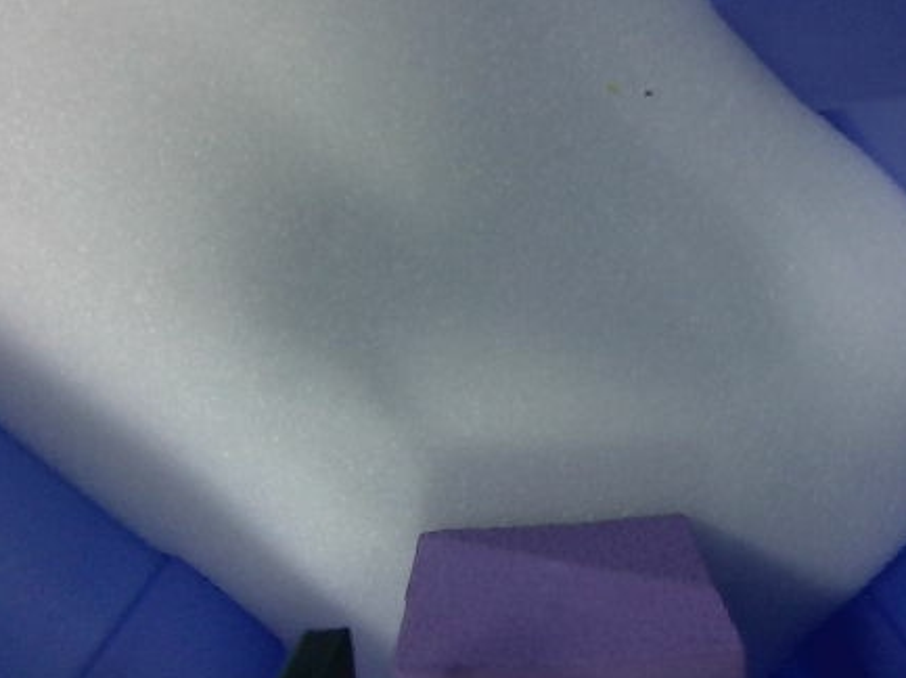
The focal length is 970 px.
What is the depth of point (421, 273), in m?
0.209
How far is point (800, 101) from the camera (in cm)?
20.6
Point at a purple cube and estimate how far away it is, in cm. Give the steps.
Position in the image: (576, 656)
Endpoints: (396, 660), (743, 660)
Size in the image = 743 - 396 = 347 px
True size ≈ 5.8 cm
Distance = focal length · true size / size in the image = 970 · 5.8 / 347 = 16.2 cm
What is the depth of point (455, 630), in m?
0.171
